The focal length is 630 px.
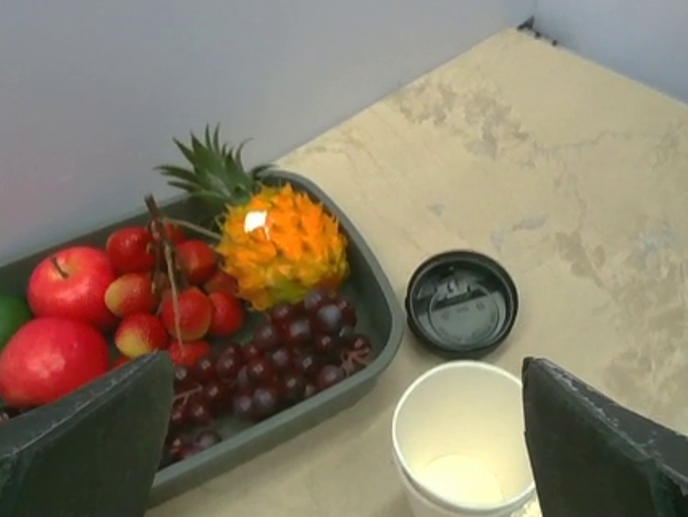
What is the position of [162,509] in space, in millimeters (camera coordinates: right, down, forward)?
(-131, 182, 459)

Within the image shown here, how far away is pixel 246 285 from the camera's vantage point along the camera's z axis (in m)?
0.501

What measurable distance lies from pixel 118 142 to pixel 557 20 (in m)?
0.630

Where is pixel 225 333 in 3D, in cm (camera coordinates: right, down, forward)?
(-9.7, 6.2, 52.3)

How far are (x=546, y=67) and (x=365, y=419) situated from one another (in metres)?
0.541

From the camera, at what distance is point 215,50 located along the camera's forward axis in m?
0.588

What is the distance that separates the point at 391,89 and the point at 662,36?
0.346 metres

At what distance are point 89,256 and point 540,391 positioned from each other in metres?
0.479

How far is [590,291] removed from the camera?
0.560 metres

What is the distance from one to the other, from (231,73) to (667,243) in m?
0.451

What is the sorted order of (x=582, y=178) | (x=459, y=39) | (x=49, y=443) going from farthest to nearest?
(x=459, y=39), (x=582, y=178), (x=49, y=443)

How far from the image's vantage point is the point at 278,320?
18.72 inches

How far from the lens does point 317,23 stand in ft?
2.122

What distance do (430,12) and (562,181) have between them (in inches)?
10.48

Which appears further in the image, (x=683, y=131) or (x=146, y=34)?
(x=683, y=131)

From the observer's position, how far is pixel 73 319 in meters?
0.506

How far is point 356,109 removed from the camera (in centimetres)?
75.7

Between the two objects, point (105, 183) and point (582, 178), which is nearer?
point (105, 183)

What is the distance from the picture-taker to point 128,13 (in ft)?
1.690

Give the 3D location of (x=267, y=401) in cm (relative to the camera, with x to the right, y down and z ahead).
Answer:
(-5.4, 10.1, 44.8)

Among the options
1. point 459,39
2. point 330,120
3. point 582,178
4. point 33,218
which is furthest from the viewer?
point 459,39

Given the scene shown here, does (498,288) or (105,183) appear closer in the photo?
(498,288)

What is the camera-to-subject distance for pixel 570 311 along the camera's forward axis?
1.793ft
